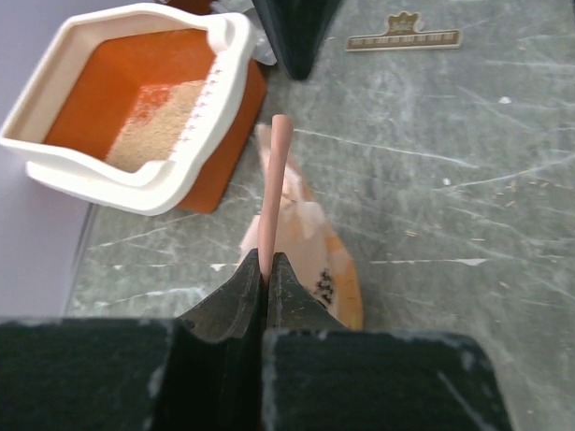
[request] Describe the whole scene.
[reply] Dark gripper fingers hold a thin pinkish-brown stick over a grey, marble-patterned surface. An orange container with a white rim and some tan contents is at the upper left, and a crumpled pale orange, bag-like item lies behind the stick. A flat bronze-coloured bar with a crown-shaped decoration is near the top.
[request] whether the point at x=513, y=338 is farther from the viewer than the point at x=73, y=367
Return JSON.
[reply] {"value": true}
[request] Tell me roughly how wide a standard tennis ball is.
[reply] A standard tennis ball is about 6.7 centimetres in diameter.
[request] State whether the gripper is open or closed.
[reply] The gripper looks closed, with its tips together around a thin stick.
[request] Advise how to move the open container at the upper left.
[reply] Keep it level to avoid spills.
